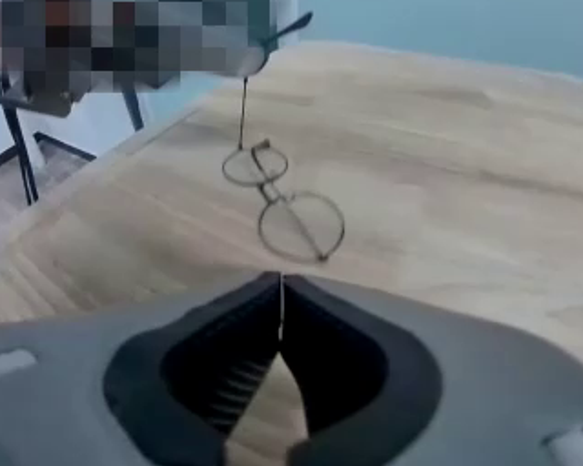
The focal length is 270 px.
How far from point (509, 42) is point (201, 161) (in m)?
1.005

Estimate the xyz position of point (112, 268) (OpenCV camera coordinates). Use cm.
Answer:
(-11.5, 2.9, 16.7)

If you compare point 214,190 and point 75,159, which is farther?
point 75,159

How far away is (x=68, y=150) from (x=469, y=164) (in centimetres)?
210.4

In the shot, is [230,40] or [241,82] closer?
[230,40]

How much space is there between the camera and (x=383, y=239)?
0.180 meters

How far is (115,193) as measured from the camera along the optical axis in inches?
8.24

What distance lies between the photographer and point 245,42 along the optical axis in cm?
12.4

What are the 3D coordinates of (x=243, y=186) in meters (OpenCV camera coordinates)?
(-0.038, -0.035, 0.214)

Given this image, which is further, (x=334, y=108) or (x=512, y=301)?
(x=334, y=108)

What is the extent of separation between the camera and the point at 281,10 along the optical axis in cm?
78.3

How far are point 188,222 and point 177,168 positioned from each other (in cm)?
6.9

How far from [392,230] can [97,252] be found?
0.201 meters

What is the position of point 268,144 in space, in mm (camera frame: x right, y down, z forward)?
(-21, -82, 251)

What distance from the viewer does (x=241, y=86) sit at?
13.78 inches

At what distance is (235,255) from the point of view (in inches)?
6.91

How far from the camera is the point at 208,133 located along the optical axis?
267mm

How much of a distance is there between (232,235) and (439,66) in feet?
1.506

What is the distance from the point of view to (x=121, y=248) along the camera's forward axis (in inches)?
6.93

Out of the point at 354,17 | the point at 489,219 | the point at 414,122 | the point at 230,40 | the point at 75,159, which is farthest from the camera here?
the point at 75,159

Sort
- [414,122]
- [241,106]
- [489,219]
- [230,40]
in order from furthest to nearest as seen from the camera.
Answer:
1. [241,106]
2. [414,122]
3. [489,219]
4. [230,40]

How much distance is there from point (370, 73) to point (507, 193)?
28.3 cm

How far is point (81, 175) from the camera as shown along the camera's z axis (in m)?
0.224
